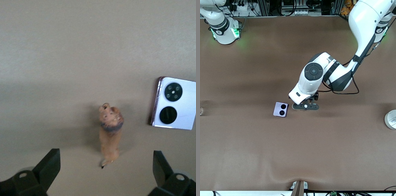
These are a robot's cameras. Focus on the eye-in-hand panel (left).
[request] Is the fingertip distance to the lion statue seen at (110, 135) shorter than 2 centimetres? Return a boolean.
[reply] False
